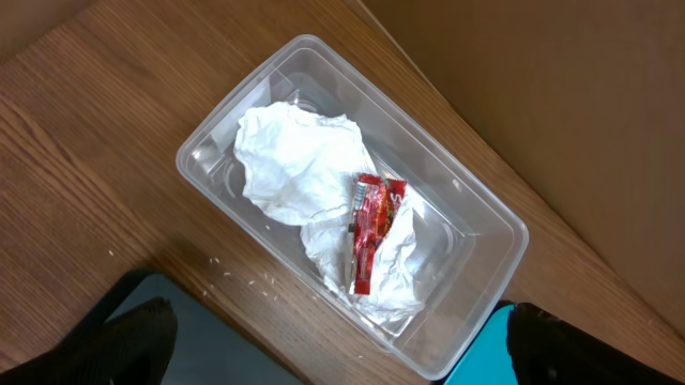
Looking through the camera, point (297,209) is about 391 mm away.
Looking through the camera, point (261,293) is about 390 mm away.
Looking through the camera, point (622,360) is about 63 mm away.
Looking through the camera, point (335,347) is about 399 mm away.
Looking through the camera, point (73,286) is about 351 mm away.
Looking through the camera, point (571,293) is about 482 mm away.
